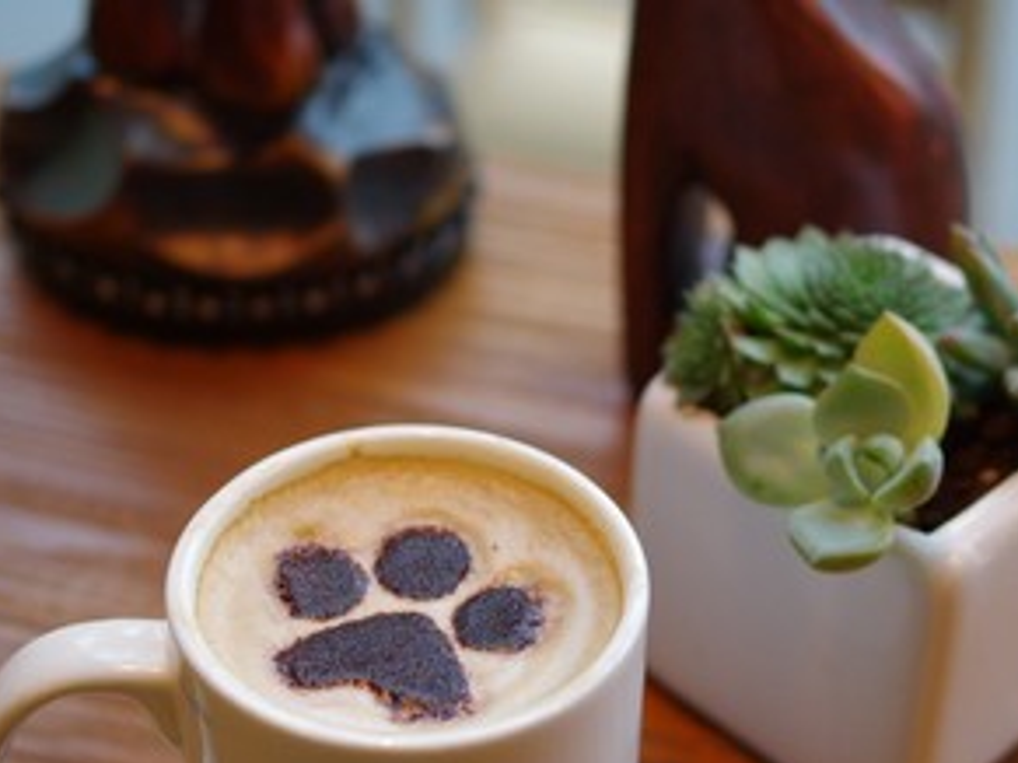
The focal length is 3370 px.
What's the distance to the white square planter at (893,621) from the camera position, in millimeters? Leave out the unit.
655
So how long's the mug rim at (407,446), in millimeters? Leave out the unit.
88
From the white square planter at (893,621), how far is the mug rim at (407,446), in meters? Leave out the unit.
0.101
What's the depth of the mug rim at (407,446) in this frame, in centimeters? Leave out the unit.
63.9
